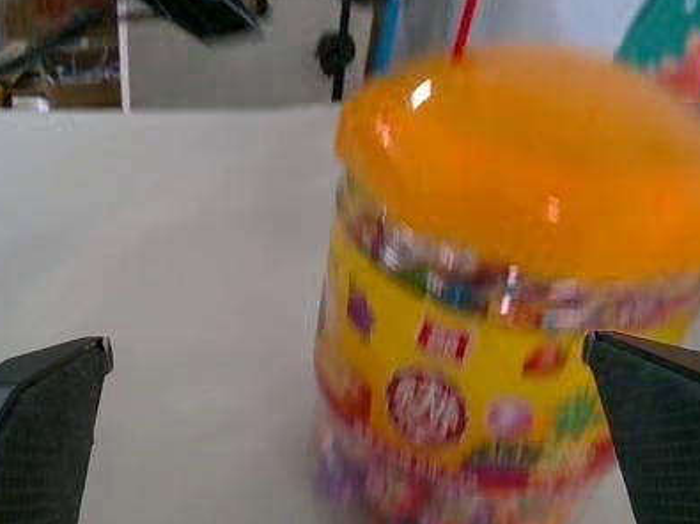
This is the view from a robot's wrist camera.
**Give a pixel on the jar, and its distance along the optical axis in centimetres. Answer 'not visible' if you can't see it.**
column 525, row 303, 23.2cm

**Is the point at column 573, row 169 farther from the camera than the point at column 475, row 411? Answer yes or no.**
No.

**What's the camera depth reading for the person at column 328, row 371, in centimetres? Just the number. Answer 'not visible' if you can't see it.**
not visible

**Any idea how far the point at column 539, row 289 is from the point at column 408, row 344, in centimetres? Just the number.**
5.2

